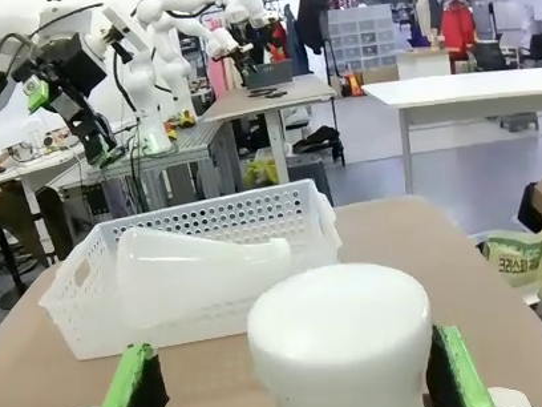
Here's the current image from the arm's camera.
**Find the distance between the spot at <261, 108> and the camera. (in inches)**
79.7 inches, roughly.

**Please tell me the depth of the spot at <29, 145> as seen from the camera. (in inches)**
Looks like 90.5 inches.

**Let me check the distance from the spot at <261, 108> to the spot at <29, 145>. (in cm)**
Around 124.8 centimetres.

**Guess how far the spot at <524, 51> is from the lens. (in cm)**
Close to 514.4 centimetres.

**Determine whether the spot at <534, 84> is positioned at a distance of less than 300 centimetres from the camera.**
Yes

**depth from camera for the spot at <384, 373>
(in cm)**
Roughly 11.3 centimetres.

